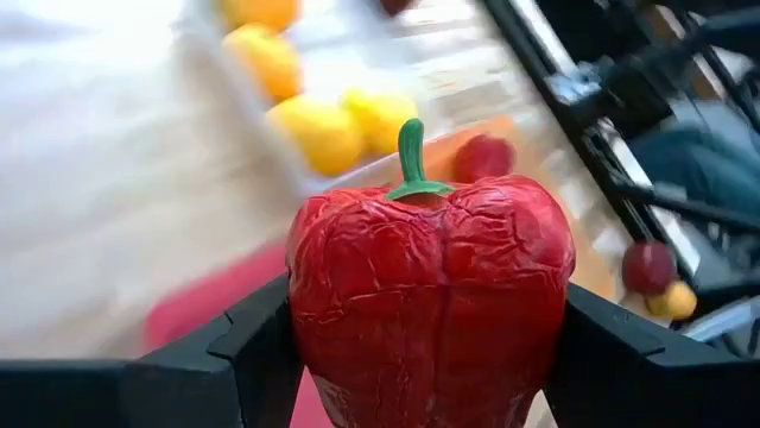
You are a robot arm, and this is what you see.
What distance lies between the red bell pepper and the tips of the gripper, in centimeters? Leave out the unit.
3.6
